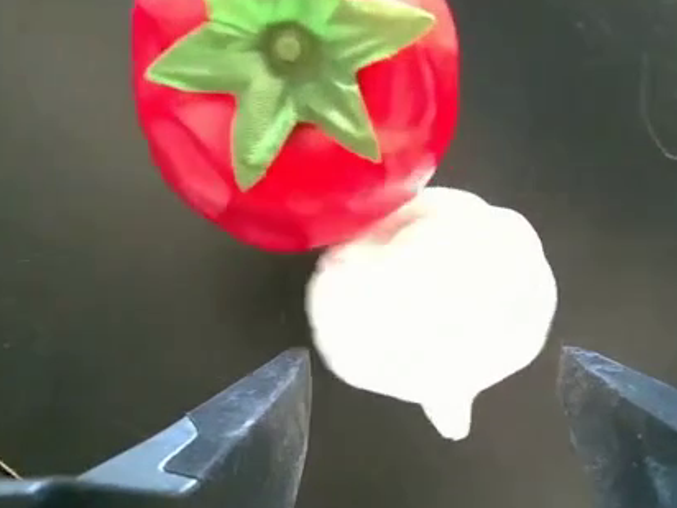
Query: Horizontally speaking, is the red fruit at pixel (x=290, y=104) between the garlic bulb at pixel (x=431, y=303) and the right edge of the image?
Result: No
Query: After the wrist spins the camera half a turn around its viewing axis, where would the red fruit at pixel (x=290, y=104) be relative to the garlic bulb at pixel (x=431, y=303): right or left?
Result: Right
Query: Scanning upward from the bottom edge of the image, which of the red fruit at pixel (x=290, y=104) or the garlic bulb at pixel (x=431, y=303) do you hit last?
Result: The red fruit
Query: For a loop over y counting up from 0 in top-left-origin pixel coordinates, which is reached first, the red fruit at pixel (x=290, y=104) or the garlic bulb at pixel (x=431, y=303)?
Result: The red fruit
